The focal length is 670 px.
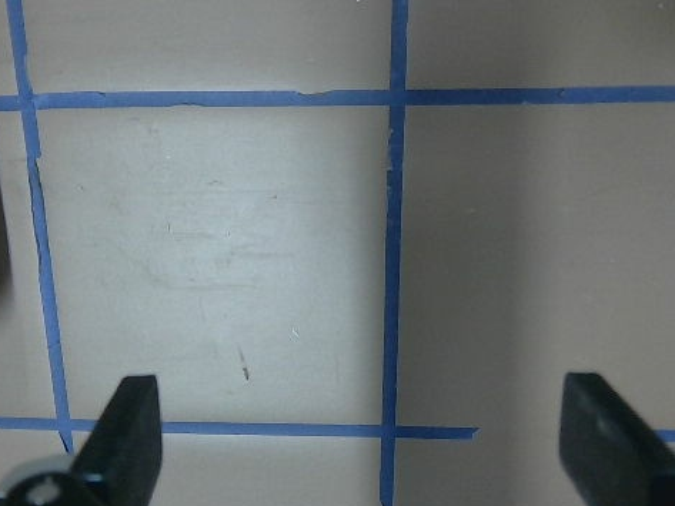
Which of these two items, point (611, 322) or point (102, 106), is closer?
point (102, 106)

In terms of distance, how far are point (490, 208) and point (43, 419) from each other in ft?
1.154

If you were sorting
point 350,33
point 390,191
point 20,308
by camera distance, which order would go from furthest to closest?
point 20,308 → point 390,191 → point 350,33

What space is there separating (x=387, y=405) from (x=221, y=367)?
12.0cm

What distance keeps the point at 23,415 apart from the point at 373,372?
0.846 ft

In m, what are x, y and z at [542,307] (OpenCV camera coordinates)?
(0.137, 0.036, 0.453)

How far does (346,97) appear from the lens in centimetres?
41.3

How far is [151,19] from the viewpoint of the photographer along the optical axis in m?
0.400

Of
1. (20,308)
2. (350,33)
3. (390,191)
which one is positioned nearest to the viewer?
(350,33)

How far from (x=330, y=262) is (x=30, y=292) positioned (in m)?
0.209

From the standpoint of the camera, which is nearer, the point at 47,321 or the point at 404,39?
the point at 404,39

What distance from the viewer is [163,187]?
0.432m

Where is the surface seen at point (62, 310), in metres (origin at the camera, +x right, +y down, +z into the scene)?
(-0.192, 0.040, 0.460)

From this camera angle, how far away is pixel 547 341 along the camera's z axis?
0.461 metres

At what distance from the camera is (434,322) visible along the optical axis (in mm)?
458

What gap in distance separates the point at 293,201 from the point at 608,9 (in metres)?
0.223

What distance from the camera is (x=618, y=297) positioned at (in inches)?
17.71

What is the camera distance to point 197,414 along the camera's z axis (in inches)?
18.99

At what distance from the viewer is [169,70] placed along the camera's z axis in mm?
409

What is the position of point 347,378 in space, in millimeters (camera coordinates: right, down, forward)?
(7, 88, 472)

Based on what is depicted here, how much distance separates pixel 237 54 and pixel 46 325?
0.232m

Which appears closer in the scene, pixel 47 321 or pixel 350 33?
pixel 350 33

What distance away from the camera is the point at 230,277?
45.0cm
